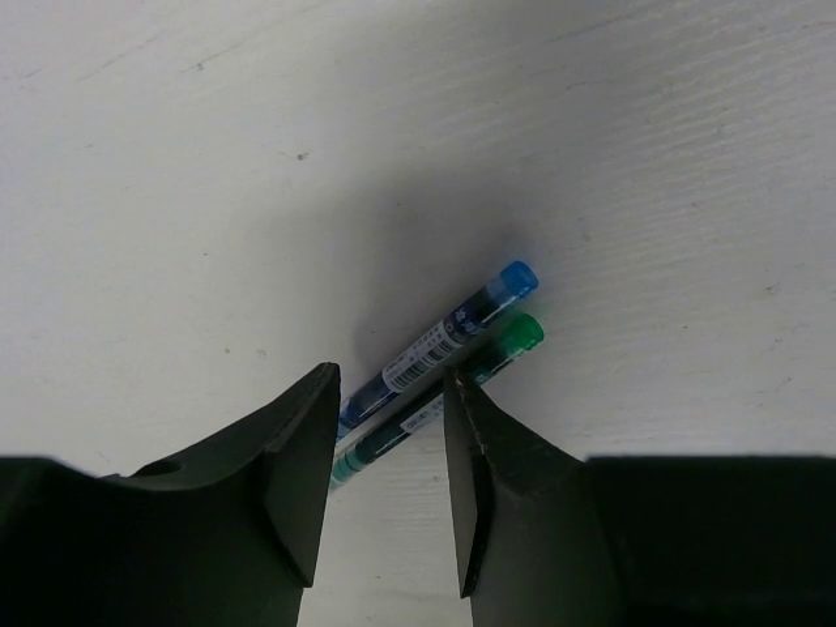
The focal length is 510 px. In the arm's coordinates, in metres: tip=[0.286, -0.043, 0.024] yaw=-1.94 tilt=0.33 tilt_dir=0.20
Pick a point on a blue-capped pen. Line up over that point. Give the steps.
Blue-capped pen: at (444, 337)
Where the gripper would land: (400, 344)
Error right in the picture ≈ 0.014 m
Error up in the picture ≈ 0.009 m
Picture right, in the arm's axes = (cos(yaw), sin(yaw)) = (cos(-1.94), sin(-1.94)) = (-0.361, -0.933)
Picture up, in the arm's axes = (-sin(yaw), cos(yaw)) = (0.933, -0.361)
Move = error right × picture right + error up × picture up = 0.014 × (-0.361, -0.933) + 0.009 × (0.933, -0.361) = (0.003, -0.016) m
New position = tip + move = (0.286, -0.043) + (0.003, -0.016) = (0.289, -0.059) m
Distance to move = √(0.003² + (-0.016)²) = 0.016 m
Lined up to begin with (within 0.02 m)? 0.016 < 0.02, so yes
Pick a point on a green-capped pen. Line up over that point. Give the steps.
Green-capped pen: at (511, 340)
Where the gripper would land: (400, 344)
Error right in the picture ≈ 0.034 m
Error up in the picture ≈ 0.010 m
Picture right, in the arm's axes = (cos(yaw), sin(yaw)) = (cos(-1.94), sin(-1.94)) = (-0.361, -0.933)
Picture up, in the arm's axes = (-sin(yaw), cos(yaw)) = (0.933, -0.361)
Move = error right × picture right + error up × picture up = 0.034 × (-0.361, -0.933) + 0.010 × (0.933, -0.361) = (-0.003, -0.035) m
New position = tip + move = (0.286, -0.043) + (-0.003, -0.035) = (0.283, -0.078) m
Distance to move = √((-0.003)² + (-0.035)²) = 0.035 m
Lined up to begin with (within 0.02 m)? 0.035 ≥ 0.02, so no
